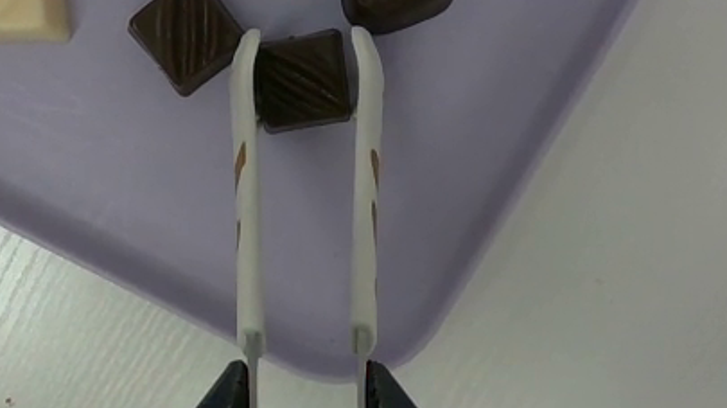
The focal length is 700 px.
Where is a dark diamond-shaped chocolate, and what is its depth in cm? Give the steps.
Location: (185, 27)
Endpoints: (155, 60), (223, 7)
Span in the image = √((223 − 155)² + (60 − 7)²) = 86 px
True span ≈ 2.4 cm
Depth = focal length × true span ÷ span in the image = 700 × 2.4 ÷ 86 = 19.5 cm
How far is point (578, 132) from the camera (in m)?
0.223
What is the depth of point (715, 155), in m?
0.227
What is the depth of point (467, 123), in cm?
22.0
